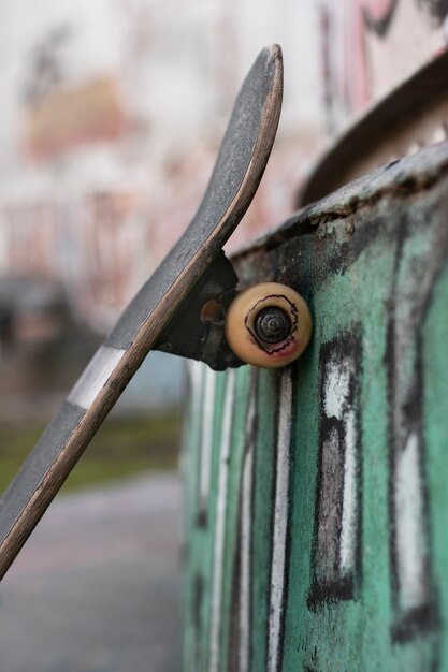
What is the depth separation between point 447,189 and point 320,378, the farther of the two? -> 13.8 centimeters.
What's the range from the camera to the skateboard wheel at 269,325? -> 85.2 centimeters.
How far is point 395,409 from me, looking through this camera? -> 75.6 centimeters.
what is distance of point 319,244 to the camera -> 86.0 centimeters.
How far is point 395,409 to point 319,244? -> 14.5 centimeters.
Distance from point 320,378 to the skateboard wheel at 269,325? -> 4.5 centimeters.
